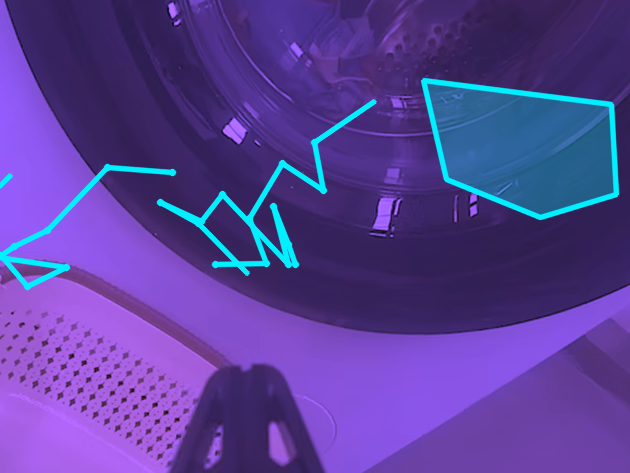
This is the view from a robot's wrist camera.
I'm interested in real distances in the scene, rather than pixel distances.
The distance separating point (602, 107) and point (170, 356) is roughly 37.9 centimetres.
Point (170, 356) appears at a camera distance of 53.2 centimetres.
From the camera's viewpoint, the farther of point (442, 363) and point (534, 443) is point (534, 443).
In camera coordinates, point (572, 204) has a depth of 42.3 centimetres.
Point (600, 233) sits 42.4 centimetres from the camera.
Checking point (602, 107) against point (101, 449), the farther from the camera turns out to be point (101, 449).
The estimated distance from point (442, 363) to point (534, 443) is 72.5 centimetres.
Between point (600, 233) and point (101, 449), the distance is 46.3 centimetres.
